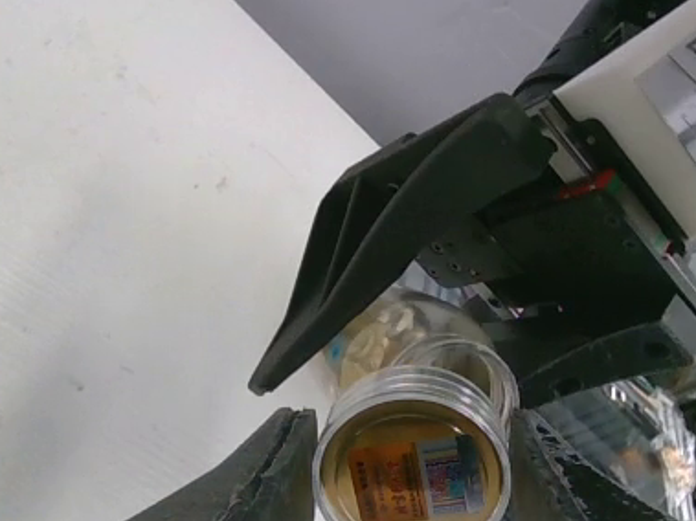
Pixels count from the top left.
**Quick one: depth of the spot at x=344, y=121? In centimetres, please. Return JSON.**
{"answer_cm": 68.8}

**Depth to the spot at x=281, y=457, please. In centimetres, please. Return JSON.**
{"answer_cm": 11.0}

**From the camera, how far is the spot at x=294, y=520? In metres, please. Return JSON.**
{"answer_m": 0.105}

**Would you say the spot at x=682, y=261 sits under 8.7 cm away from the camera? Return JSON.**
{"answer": false}

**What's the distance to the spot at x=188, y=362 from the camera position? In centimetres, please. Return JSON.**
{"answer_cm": 42.5}

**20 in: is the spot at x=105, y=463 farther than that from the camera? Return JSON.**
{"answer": false}

